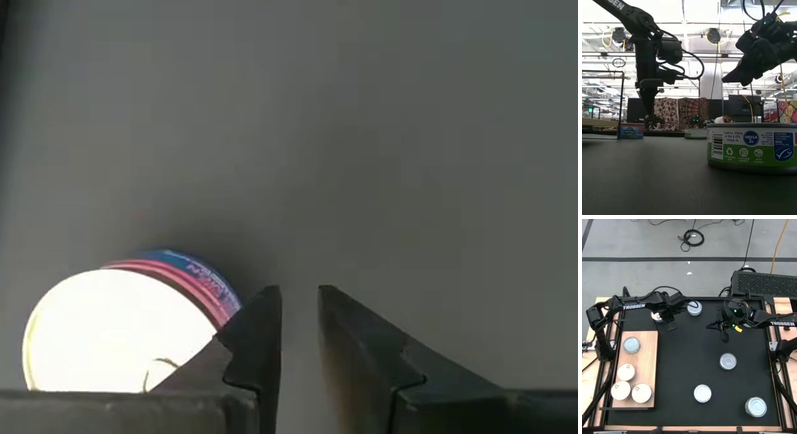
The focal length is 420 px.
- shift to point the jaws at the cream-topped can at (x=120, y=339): 2.4 inches left / 1.3 inches down
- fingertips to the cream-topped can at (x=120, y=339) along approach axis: 1.4 inches
